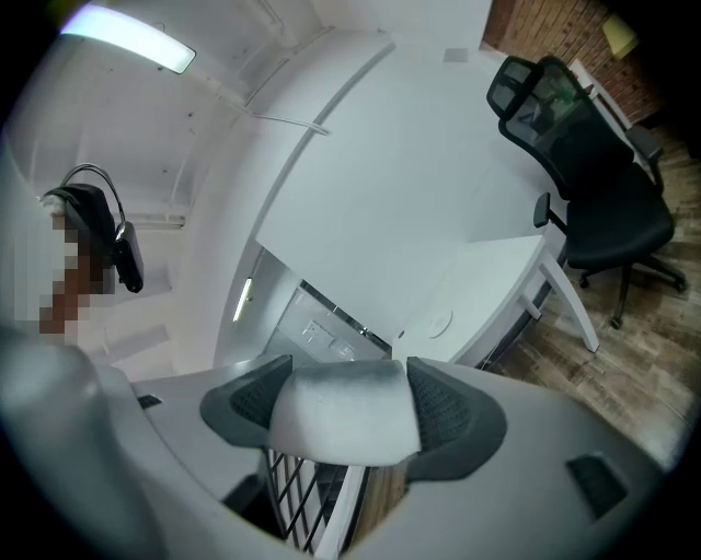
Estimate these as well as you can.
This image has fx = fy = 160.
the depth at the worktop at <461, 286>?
approx. 704 millimetres
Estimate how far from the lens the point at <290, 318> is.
approx. 4133 millimetres
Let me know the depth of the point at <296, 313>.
approx. 4050 millimetres
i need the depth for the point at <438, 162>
approx. 879 millimetres
